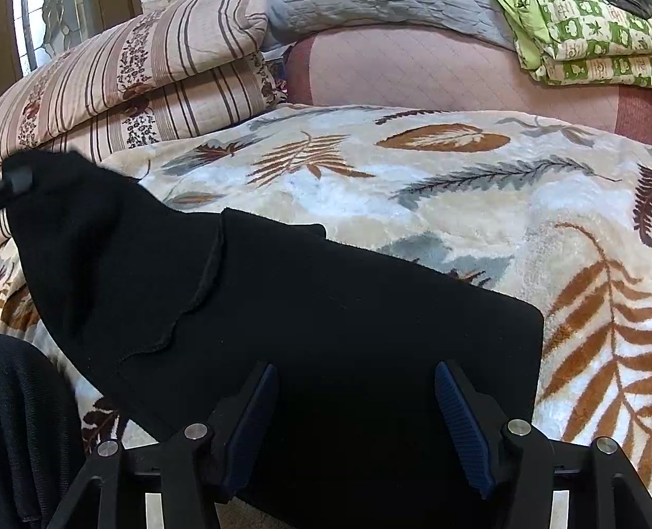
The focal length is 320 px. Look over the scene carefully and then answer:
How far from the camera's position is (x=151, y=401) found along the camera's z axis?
0.127 meters

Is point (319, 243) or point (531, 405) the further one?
point (319, 243)

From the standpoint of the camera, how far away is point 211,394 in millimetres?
123

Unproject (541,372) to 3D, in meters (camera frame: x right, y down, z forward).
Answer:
(0.091, 0.046, 0.110)

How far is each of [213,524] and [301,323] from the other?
0.307 feet

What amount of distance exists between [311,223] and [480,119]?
1.168 feet

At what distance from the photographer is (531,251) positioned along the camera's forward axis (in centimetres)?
16.9

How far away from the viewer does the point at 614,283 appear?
12.6cm

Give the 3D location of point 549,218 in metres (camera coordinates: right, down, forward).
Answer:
(0.144, -0.032, 0.172)

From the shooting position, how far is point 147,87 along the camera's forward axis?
1.389ft

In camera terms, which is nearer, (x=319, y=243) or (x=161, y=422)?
(x=161, y=422)

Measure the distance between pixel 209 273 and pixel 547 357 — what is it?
0.169 meters

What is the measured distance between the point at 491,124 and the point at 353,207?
0.301m

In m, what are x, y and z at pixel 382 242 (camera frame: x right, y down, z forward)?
(0.038, -0.015, 0.215)

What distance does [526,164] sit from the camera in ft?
0.902

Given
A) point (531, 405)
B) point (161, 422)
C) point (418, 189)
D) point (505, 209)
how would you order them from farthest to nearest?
point (418, 189)
point (505, 209)
point (161, 422)
point (531, 405)

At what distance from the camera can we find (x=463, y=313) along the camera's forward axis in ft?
0.416

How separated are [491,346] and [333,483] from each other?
0.082 m

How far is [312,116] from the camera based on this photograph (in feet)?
1.633

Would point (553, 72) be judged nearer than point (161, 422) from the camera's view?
No

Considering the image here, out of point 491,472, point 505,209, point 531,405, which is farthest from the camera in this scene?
point 505,209

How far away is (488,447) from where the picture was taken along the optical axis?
2.48 inches

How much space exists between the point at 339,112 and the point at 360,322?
1.522ft
